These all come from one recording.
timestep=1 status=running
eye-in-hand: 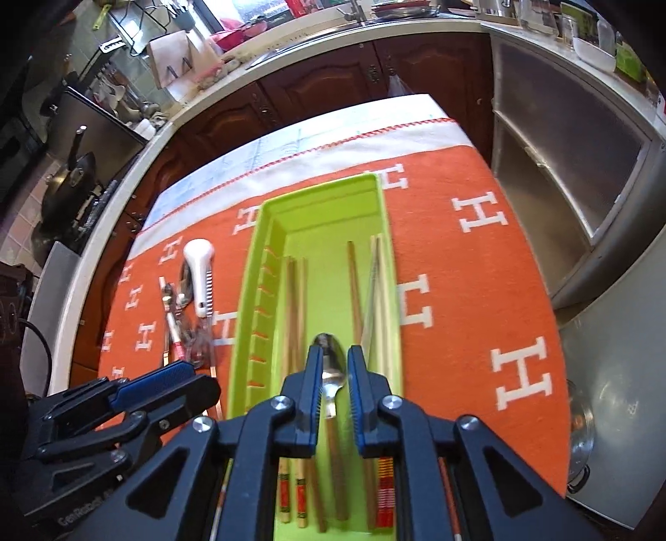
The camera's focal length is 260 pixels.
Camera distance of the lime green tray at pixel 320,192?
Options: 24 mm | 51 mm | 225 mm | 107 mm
225 mm
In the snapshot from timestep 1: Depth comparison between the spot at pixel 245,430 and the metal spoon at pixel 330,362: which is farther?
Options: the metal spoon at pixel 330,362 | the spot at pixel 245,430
the metal spoon at pixel 330,362
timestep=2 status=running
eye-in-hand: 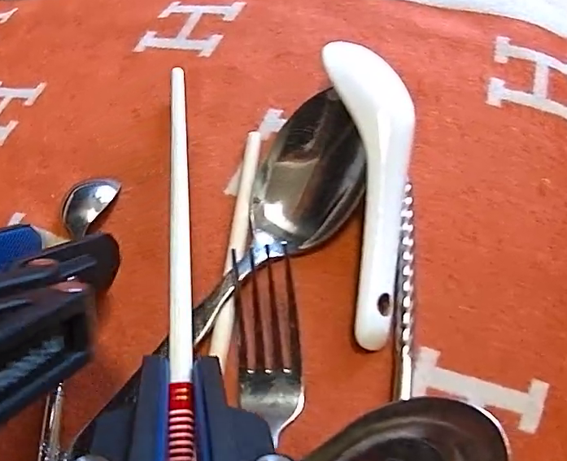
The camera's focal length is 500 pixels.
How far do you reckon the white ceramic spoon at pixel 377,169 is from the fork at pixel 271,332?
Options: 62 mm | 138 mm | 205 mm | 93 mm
62 mm
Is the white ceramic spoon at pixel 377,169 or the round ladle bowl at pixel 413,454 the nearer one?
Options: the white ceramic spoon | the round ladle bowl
the round ladle bowl
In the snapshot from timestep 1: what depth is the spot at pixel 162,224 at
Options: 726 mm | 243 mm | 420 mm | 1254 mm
420 mm
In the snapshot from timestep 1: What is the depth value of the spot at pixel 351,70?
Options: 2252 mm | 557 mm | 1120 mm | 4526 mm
557 mm
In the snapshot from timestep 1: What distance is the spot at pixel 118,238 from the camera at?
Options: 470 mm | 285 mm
470 mm
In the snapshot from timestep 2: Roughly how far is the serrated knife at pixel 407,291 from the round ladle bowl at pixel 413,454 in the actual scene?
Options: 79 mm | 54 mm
54 mm
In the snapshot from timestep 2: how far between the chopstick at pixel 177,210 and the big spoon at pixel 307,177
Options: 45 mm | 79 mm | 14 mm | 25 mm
45 mm
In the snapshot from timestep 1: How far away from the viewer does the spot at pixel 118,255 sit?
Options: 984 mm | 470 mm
470 mm
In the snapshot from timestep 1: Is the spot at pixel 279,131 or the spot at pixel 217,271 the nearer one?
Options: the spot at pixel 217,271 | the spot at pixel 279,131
the spot at pixel 217,271
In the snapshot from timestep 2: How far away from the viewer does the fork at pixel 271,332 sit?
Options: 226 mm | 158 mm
158 mm
